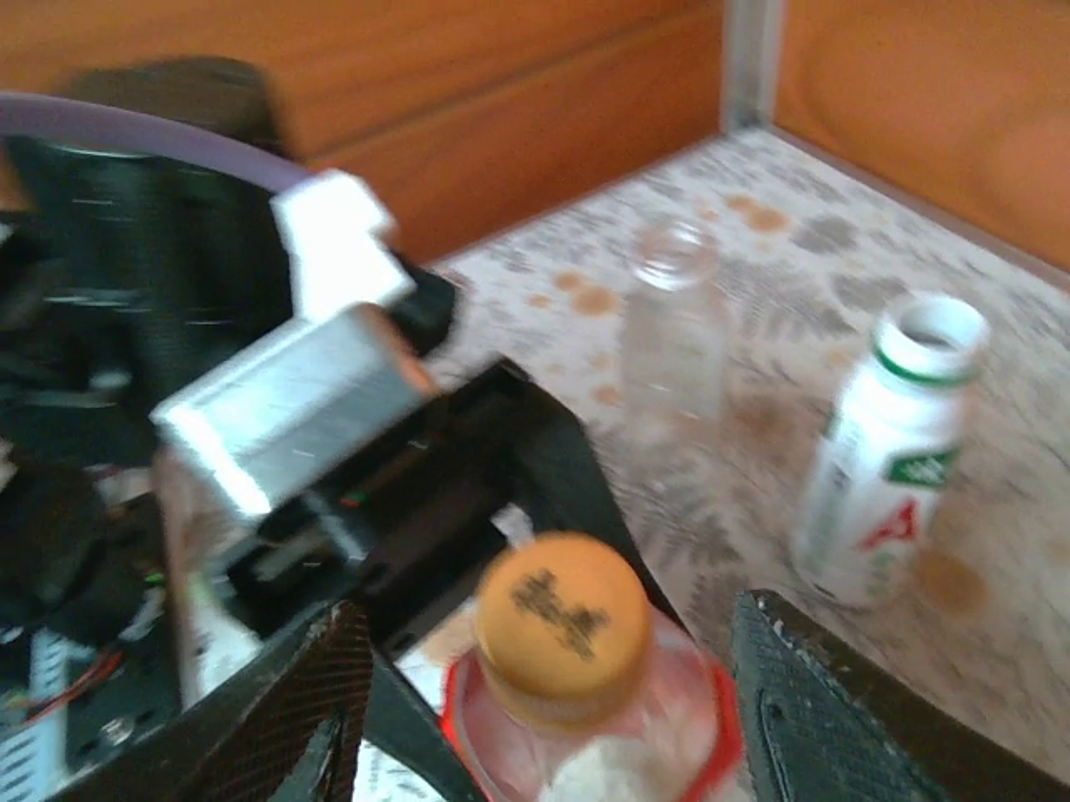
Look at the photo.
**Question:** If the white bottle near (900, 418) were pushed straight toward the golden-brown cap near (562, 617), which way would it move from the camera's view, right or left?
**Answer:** Left.

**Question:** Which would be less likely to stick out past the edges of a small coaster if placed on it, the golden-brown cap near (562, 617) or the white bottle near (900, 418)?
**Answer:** The golden-brown cap.

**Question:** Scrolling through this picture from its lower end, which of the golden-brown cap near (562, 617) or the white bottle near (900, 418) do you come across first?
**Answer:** The golden-brown cap.

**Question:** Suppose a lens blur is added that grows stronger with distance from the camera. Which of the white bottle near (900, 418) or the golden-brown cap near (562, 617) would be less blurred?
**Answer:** The golden-brown cap.

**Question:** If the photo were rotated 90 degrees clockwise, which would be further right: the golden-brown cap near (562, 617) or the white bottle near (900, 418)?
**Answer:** The white bottle.

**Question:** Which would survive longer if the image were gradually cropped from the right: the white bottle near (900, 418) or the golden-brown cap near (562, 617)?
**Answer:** The golden-brown cap.

